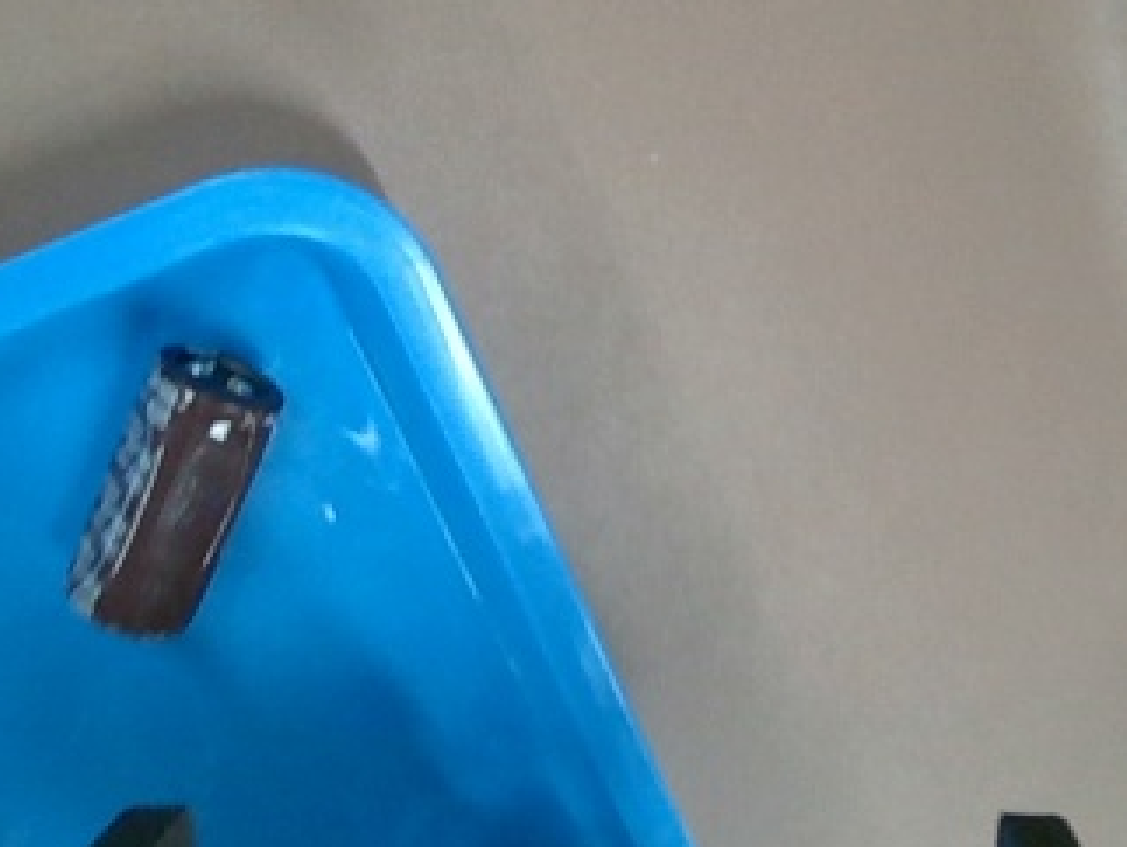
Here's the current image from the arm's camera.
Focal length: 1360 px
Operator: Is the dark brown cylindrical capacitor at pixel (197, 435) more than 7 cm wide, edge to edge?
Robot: No
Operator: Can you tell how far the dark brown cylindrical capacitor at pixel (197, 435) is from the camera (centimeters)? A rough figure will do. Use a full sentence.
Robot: The distance from the camera to the dark brown cylindrical capacitor at pixel (197, 435) is 29 cm.
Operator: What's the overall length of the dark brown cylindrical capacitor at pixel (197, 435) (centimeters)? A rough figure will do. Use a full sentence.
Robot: The real-world length of the dark brown cylindrical capacitor at pixel (197, 435) comes to approximately 6 cm.
